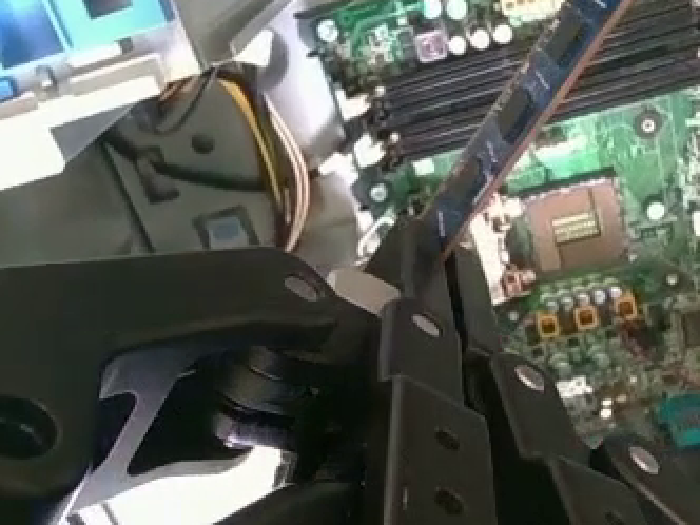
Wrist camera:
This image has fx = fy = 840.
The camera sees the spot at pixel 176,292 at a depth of 98mm.
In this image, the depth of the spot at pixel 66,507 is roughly 71mm.
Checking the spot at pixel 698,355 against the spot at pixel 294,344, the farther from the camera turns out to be the spot at pixel 698,355.
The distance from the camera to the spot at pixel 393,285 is 137mm.
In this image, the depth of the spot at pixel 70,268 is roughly 92mm.
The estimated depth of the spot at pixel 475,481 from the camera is 85mm.
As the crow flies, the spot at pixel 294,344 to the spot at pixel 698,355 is 341mm.
